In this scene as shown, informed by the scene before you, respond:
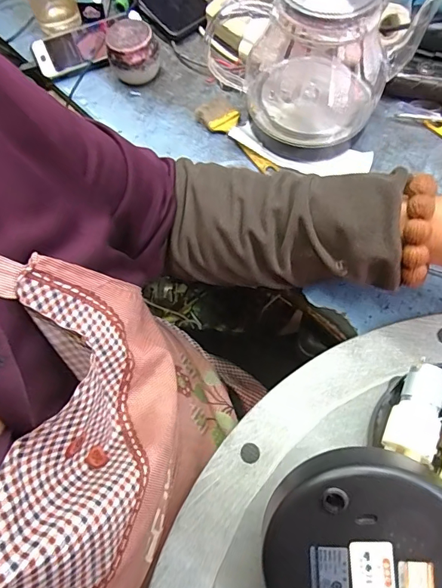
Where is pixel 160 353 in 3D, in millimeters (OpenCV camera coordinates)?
(-51, 50, 349)

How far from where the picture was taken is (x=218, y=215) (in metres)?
0.366

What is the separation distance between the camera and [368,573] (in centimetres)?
26.3

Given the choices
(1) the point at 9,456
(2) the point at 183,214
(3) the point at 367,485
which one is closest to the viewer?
(1) the point at 9,456

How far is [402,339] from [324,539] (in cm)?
19.4

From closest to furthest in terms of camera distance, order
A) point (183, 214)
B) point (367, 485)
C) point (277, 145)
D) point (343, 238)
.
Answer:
point (367, 485), point (343, 238), point (183, 214), point (277, 145)

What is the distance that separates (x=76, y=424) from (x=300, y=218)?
0.740 ft

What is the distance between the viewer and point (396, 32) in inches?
19.44

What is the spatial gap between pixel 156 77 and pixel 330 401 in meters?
0.470

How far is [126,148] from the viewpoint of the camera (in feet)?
1.130

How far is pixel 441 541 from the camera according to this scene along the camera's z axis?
0.254m

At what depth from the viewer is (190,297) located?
129.1 centimetres

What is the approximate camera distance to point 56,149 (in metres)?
0.271

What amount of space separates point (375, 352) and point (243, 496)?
17.1cm

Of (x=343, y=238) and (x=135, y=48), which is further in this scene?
(x=135, y=48)

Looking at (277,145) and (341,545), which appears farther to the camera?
(277,145)

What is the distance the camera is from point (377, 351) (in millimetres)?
382

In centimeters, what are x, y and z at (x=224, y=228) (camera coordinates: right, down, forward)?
(0.3, -5.7, 36.4)

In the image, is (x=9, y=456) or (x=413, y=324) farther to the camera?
(x=413, y=324)

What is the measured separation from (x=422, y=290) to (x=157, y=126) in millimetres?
368

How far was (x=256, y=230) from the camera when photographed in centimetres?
35.5

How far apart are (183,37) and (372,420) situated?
544mm

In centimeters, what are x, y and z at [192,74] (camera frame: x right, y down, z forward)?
(-3.8, -29.6, 56.4)
